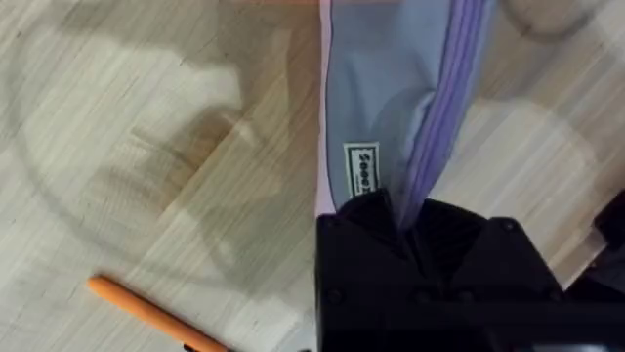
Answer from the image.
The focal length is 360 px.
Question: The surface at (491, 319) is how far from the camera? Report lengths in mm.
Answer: It's 102 mm away.

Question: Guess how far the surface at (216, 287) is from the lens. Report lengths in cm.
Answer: I'd say 26.2 cm.

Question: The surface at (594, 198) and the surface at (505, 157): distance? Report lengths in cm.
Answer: roughly 12.0 cm

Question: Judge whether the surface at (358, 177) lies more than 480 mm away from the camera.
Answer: no

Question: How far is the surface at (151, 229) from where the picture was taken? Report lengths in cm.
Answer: Maybe 23.9 cm.

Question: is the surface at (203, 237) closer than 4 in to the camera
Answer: no

